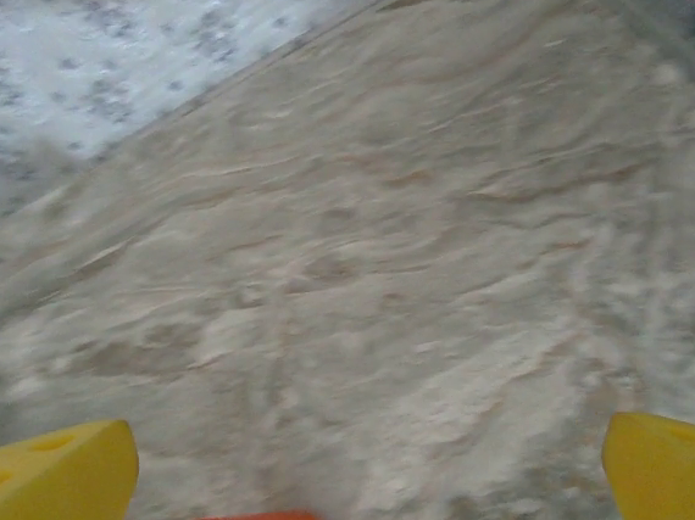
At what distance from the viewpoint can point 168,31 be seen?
41.4 cm

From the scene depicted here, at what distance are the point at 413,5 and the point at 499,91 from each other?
0.133 m

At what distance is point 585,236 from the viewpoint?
275 millimetres

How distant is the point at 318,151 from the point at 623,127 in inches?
8.43

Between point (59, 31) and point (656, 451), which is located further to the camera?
point (59, 31)

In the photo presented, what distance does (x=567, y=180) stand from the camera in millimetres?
293

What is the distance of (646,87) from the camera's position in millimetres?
301

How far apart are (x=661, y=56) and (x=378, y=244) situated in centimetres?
22.6

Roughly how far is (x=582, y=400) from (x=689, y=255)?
100mm

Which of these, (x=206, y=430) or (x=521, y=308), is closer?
(x=521, y=308)

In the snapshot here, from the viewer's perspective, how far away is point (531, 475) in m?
0.234

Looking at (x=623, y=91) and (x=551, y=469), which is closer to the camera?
(x=551, y=469)

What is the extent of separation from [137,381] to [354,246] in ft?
0.600

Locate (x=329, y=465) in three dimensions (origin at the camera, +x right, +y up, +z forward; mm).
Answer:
(-10, -118, 272)

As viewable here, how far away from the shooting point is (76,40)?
396 mm

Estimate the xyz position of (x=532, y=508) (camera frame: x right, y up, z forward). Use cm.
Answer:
(9.1, -12.2, 22.8)

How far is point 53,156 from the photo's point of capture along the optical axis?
18.54 inches

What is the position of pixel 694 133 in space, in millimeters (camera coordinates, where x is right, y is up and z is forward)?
(209, 77, 277)

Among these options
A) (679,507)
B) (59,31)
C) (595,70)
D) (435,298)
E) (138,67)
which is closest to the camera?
(679,507)

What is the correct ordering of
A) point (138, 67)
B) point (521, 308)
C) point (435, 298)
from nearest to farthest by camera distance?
point (521, 308), point (435, 298), point (138, 67)

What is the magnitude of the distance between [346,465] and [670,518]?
0.215 m

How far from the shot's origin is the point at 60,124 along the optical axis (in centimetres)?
44.9

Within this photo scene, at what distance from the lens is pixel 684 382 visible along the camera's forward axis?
0.227m
